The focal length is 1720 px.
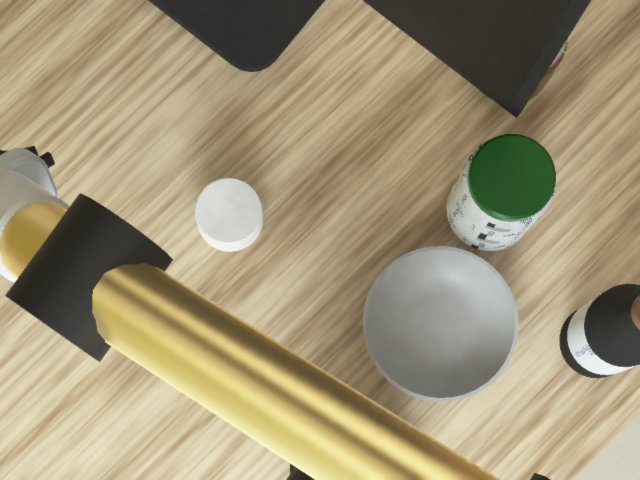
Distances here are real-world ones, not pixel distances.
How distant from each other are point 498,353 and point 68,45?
1.431 ft

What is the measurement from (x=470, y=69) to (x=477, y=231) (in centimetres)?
13.3

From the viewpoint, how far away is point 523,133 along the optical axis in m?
1.423

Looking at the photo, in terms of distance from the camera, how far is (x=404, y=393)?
1388 millimetres

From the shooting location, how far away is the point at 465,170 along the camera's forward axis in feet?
4.209

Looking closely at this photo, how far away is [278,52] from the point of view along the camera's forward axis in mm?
1419

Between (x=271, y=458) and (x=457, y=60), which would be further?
(x=271, y=458)

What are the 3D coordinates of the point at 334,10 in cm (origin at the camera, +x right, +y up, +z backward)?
(1.2, 19.2, -143.5)

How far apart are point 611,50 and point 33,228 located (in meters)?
0.569

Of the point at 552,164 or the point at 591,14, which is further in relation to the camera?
the point at 591,14

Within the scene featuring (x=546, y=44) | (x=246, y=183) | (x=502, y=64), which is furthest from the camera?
(x=246, y=183)

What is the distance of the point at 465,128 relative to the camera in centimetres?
142.3

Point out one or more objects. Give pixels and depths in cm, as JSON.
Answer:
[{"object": "cylinder", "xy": [229, 214], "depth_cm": 136.5}]

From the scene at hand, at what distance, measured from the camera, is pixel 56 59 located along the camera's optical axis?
1423 mm

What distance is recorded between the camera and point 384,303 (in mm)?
1386

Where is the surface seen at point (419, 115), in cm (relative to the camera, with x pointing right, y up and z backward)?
(8.3, 10.3, -142.3)

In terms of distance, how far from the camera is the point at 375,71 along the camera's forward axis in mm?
1428

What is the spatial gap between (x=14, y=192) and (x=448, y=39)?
339mm
